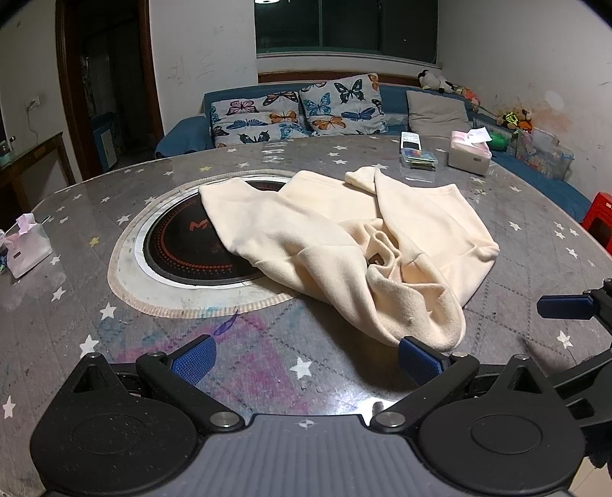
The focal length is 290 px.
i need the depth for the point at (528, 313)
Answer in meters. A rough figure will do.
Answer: 0.21 meters, roughly.
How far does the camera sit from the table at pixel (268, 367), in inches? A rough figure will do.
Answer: It's 7 inches away.
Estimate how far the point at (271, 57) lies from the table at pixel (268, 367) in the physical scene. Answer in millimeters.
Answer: 2632 millimeters or so.
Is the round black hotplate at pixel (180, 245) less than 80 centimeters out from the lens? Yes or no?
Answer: yes
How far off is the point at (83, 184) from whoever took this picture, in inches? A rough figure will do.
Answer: Depth: 21 inches.
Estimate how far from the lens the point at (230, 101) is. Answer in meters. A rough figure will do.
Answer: 1.66 meters, roughly.
